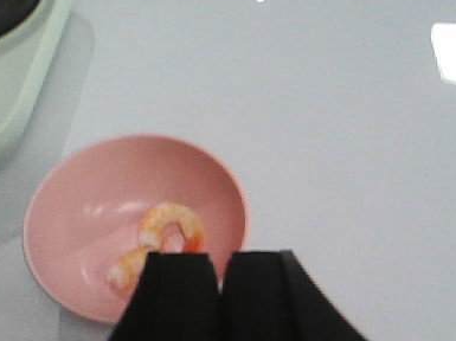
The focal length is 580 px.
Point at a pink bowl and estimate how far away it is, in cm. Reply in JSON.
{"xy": [88, 205], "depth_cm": 39.3}
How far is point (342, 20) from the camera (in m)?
0.57
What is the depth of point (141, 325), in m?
0.09
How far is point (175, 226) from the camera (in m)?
0.40
